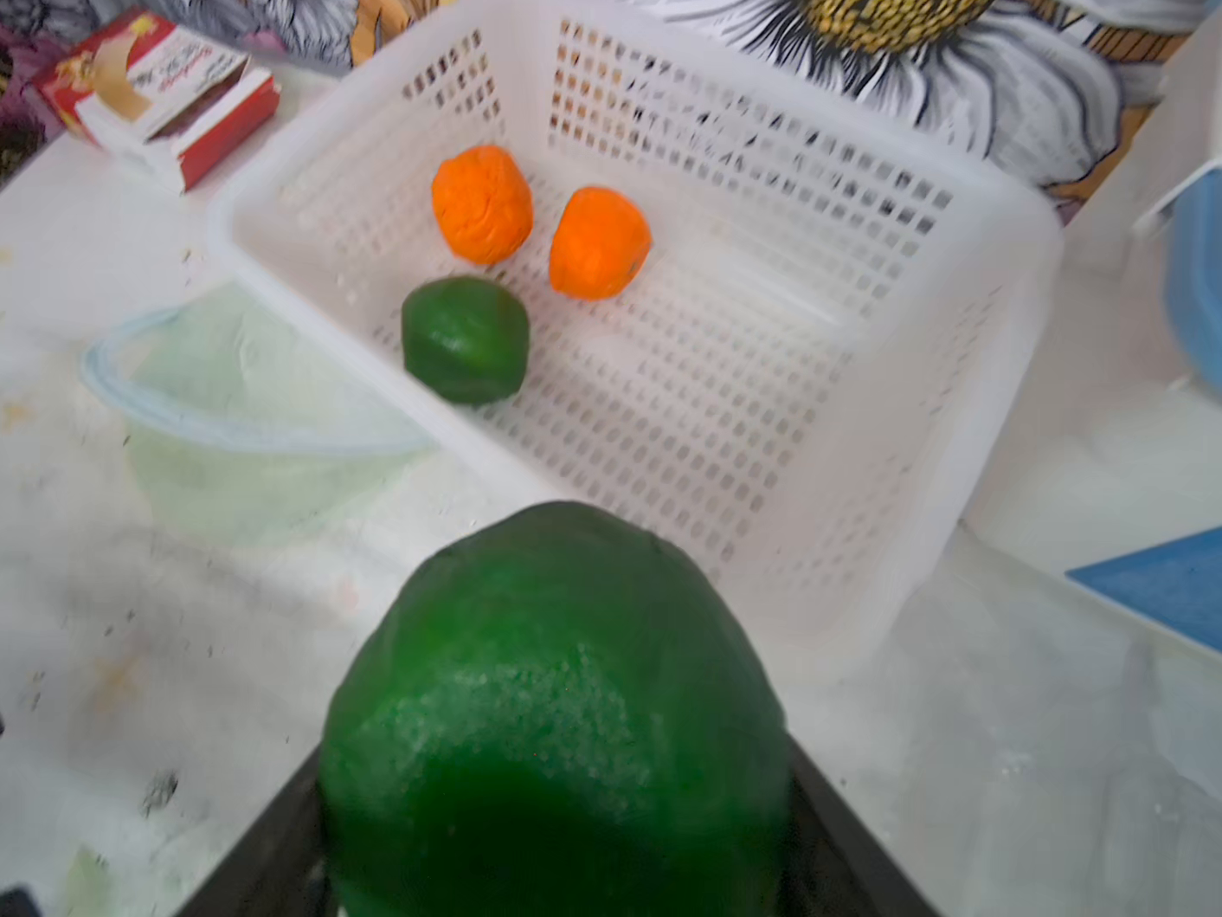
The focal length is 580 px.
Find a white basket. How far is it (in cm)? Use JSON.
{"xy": [903, 513], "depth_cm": 21.5}
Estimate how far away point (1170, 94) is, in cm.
22.2
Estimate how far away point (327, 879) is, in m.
0.080
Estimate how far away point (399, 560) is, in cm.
31.7
